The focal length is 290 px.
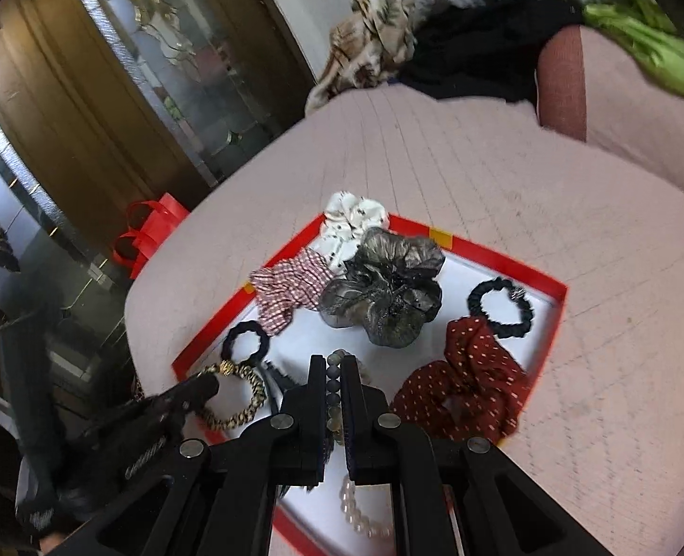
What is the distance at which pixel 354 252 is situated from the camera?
262 millimetres

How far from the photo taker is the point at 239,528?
0.121 feet

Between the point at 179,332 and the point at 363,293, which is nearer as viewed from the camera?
the point at 363,293

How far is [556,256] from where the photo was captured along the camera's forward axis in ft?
0.742

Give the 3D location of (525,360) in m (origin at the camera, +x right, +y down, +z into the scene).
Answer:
(0.137, 0.059, 0.178)

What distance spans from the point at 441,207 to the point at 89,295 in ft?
3.389

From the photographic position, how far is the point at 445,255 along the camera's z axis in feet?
0.848

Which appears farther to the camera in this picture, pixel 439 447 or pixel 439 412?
pixel 439 412

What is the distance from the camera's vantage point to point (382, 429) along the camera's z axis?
0.071 m

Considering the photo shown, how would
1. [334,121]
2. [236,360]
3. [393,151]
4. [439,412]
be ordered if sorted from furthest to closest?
[334,121] > [393,151] > [236,360] > [439,412]

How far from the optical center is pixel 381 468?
6.1 centimetres

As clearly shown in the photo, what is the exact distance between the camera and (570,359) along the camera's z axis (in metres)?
0.169

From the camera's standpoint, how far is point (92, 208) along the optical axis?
24.05 inches

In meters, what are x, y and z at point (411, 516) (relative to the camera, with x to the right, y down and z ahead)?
(0.014, 0.046, 0.041)

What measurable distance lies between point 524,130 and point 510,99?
11.7cm

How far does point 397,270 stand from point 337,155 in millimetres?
335

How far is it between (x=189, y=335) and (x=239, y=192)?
0.313 meters

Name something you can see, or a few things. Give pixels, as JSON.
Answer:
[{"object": "bead bracelet", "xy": [334, 387]}, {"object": "pearl bracelet", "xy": [359, 519]}]
